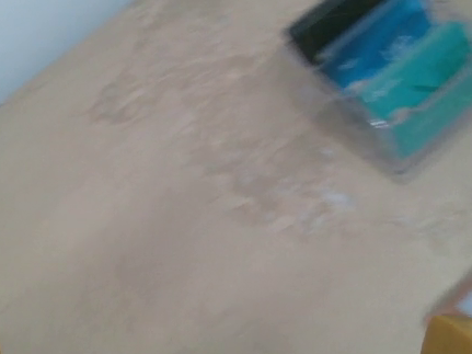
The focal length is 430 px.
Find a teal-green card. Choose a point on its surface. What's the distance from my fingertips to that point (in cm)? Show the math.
Where the fingertips would meet: at (206, 337), depth ≈ 9.4 cm
Teal-green card: at (422, 93), depth ≈ 28.9 cm
Ahead = object depth - fingertip depth = 28.9 - 9.4 = 19.5 cm
Right of the fingertips ≈ 14.9 cm
Down from the fingertips ≈ -9.4 cm
Total distance = √(ahead² + right² + down²) = √(19.5² + 14.9² + (-9.4)²) = 26.3 cm
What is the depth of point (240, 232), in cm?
31.5
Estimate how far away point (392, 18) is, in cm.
29.8
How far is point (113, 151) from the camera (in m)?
0.410
